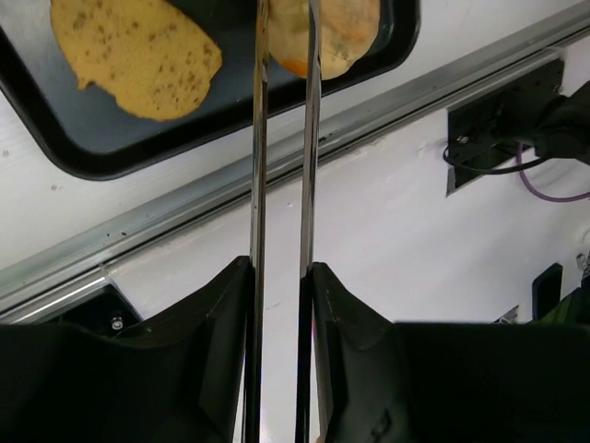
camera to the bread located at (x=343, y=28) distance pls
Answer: 21.2 cm.
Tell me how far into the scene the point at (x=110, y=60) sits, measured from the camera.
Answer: 24.4 cm.
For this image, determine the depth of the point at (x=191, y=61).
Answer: 26.6 cm.
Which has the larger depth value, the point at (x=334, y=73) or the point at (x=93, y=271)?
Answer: The point at (x=93, y=271).
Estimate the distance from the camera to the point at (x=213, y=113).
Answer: 30.8 cm.
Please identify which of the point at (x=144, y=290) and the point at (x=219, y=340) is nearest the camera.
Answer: The point at (x=219, y=340).
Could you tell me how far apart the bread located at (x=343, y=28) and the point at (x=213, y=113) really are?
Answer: 13.9 cm.
